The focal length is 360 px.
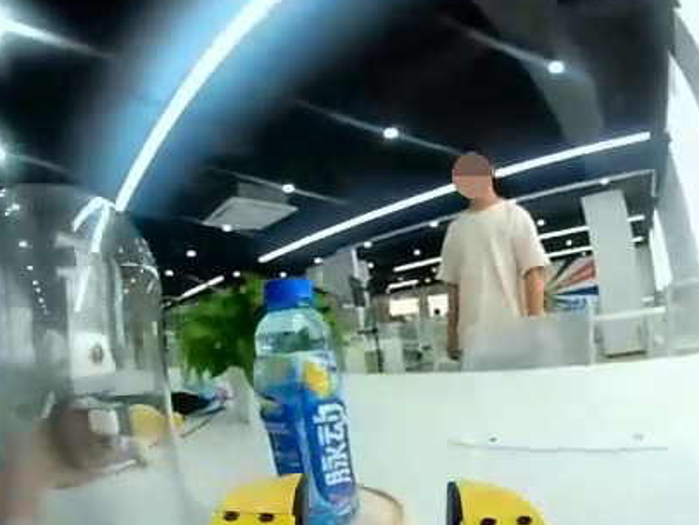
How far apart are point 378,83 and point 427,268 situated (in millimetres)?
3008

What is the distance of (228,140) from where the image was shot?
3264 mm

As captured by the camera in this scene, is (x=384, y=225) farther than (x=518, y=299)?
Yes

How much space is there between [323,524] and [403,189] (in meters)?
4.372

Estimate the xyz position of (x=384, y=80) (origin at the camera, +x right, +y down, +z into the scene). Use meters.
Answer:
(0.257, -1.527, 2.768)

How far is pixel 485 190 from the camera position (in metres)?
1.600

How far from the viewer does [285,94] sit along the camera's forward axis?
2802 mm

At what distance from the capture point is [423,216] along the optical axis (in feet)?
16.636

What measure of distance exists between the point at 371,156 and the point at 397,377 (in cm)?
298.6

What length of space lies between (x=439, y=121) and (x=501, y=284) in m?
2.323

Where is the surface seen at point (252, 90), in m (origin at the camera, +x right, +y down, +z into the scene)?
(-0.807, -1.424, 2.703)

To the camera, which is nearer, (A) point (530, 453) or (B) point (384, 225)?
(A) point (530, 453)

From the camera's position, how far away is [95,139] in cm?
262.3

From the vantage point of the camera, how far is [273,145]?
3444 millimetres

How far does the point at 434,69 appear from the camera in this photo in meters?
2.656

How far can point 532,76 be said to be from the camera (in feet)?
8.634

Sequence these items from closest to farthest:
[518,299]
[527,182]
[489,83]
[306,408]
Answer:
1. [306,408]
2. [518,299]
3. [489,83]
4. [527,182]

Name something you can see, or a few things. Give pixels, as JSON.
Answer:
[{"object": "cover", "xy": [54, 380]}]
